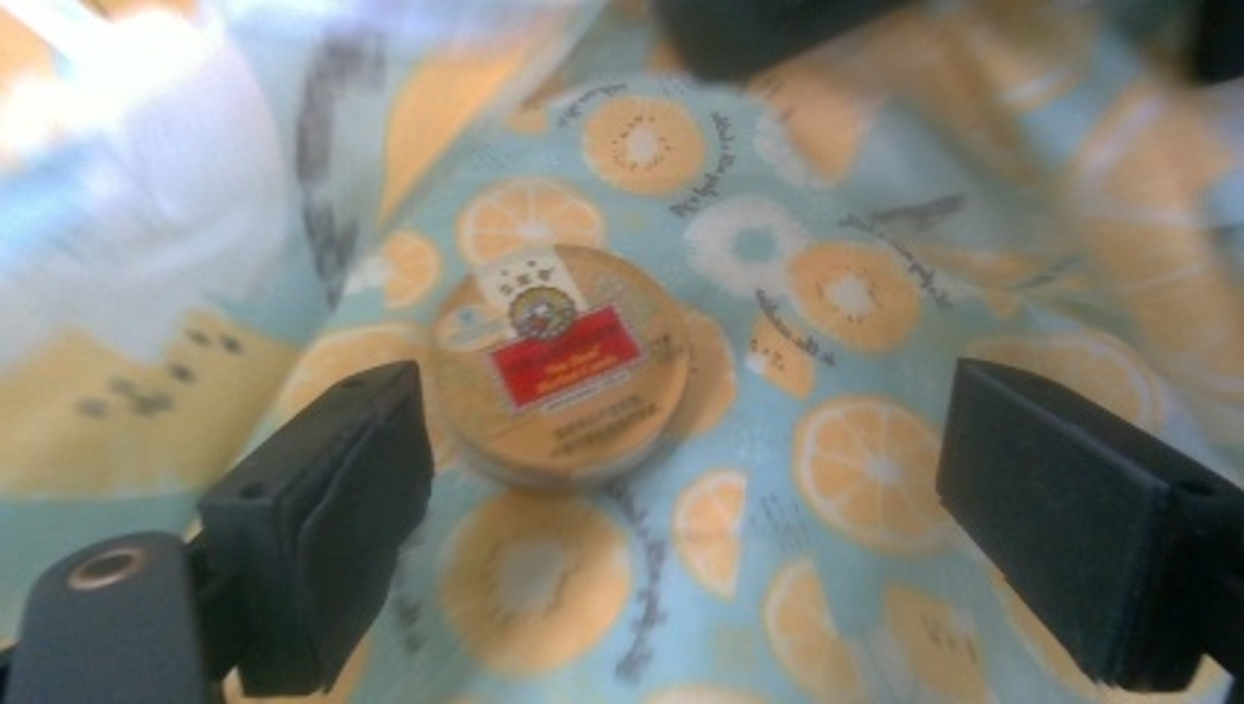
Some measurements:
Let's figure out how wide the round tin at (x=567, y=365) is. Close to 2.6 inches.
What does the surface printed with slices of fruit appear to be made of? It appears to be made of fabric.
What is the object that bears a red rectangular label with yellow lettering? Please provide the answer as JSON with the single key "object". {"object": "round container"}
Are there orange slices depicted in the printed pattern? Yes, there are.
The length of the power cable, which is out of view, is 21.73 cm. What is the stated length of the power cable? The stated length of the power cable is 21.73 cm.
